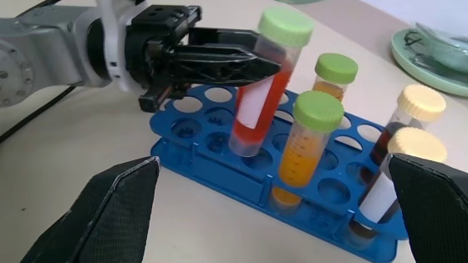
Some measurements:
1. Would a block dropped immediately to the image-left of the cream cap at (419, 100) crowd the space between the cream cap at (419, 100) and the green cap at (318, 111)?
Yes
2. Listing the cream cap at (419, 100) and the green cap at (318, 111) by position from left to right, someone accidentally reversed the order. Which ended up last, the cream cap at (419, 100) or the green cap at (318, 111)?
The green cap
